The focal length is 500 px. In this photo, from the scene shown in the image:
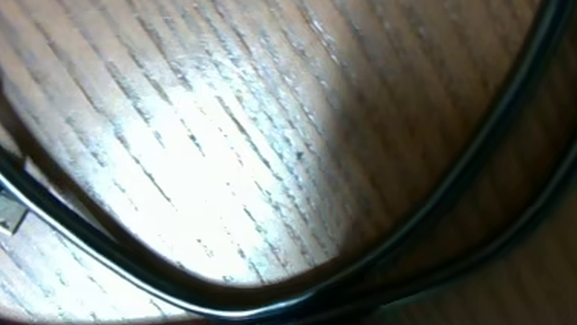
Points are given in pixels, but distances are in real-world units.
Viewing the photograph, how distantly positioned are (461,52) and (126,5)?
2.03 inches

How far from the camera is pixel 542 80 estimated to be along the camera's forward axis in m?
0.072

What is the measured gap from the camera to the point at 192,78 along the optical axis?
0.082 meters

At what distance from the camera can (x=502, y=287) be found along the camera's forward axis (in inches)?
3.27

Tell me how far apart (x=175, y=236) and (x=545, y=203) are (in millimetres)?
64

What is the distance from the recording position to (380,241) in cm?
8.3

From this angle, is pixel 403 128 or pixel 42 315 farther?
pixel 42 315

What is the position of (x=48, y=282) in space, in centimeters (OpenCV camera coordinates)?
(-4.7, 2.4, 10.2)

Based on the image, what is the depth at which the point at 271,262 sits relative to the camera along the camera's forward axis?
3.56 inches

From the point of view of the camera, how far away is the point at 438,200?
79 millimetres

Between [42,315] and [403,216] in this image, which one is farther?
[42,315]

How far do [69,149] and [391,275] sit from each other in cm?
6.1

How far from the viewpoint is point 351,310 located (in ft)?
0.284

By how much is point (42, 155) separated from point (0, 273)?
29 millimetres

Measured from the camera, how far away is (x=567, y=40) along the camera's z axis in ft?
0.230

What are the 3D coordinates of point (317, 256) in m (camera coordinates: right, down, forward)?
(0.005, 0.017, 0.088)

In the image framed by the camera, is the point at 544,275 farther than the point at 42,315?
No

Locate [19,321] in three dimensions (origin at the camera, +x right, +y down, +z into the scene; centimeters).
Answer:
(-5.6, 3.3, 10.6)

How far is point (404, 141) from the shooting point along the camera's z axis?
0.258 feet
